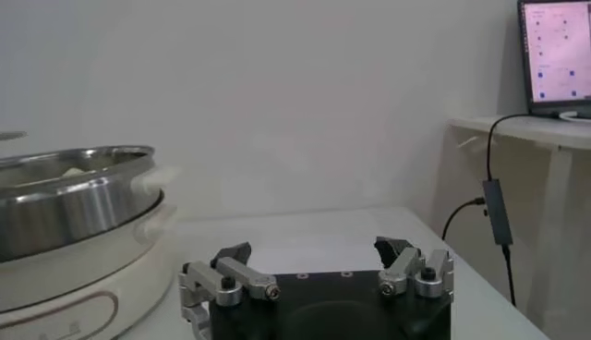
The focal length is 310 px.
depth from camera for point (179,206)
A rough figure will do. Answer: 0.75 m
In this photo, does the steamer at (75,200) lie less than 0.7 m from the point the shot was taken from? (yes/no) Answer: Yes
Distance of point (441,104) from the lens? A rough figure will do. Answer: 0.72 m
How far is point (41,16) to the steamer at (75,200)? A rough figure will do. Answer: 0.51 m
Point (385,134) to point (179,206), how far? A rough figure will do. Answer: 0.53 m
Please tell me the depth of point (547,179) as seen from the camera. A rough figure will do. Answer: 0.62 m
